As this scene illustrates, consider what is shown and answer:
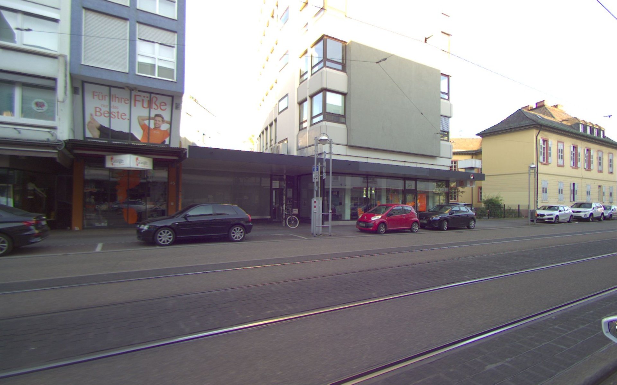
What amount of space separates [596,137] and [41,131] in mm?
52657

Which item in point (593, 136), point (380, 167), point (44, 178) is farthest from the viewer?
point (593, 136)

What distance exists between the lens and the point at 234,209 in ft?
40.1

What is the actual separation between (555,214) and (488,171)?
1034cm

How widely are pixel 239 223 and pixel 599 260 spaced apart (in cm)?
1069

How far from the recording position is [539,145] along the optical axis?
107 feet

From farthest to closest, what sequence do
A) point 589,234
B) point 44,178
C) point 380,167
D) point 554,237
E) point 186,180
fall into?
1. point 44,178
2. point 380,167
3. point 186,180
4. point 589,234
5. point 554,237

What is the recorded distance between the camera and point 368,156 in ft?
69.4

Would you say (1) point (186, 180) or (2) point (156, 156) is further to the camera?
(1) point (186, 180)

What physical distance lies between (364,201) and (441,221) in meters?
4.95

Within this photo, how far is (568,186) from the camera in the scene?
117 feet

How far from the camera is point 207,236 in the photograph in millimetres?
12553

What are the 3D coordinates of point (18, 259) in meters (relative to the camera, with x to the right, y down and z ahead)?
(-7.40, 1.56, 8.00)

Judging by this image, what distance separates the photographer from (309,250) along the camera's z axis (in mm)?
9408

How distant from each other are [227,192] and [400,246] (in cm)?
1195

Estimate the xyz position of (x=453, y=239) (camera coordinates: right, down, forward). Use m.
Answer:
(5.25, 1.58, 11.67)

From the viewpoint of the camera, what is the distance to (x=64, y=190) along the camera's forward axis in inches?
576

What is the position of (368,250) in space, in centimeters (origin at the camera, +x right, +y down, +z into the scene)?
(160, 149, 876)

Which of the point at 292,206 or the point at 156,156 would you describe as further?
the point at 292,206

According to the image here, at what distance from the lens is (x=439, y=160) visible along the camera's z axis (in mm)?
24743

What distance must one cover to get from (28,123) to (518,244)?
1837cm

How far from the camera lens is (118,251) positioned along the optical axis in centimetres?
921

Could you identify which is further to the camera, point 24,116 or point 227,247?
point 24,116
